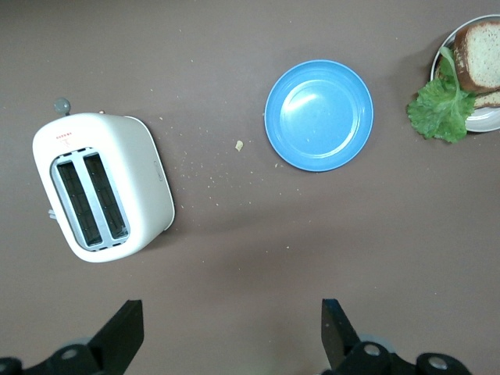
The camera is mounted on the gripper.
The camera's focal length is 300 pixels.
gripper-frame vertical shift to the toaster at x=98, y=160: 8.2 centimetres up.
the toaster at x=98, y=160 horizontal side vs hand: Left.
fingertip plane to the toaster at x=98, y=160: 30.5 centimetres.
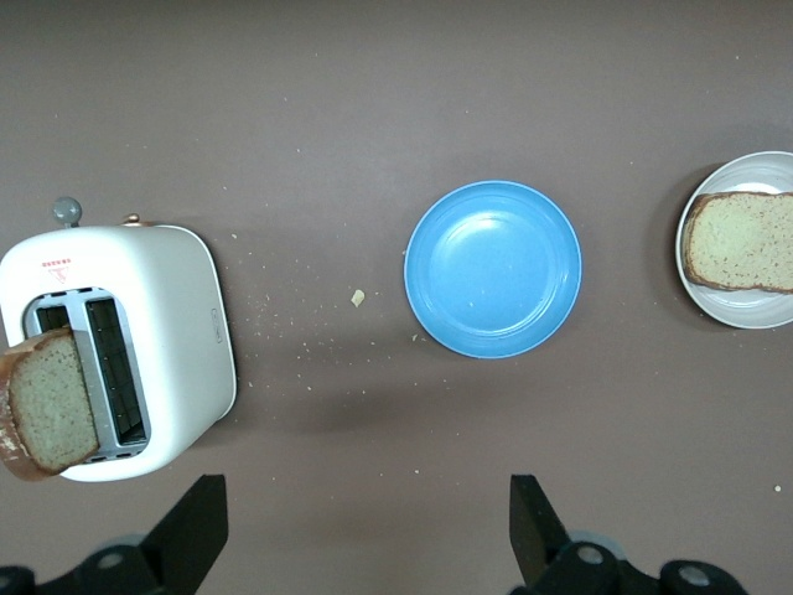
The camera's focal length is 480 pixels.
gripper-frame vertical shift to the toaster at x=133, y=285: 5.6 centimetres up.
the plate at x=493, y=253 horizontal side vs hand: Right.
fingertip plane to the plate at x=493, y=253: 39.0 centimetres.
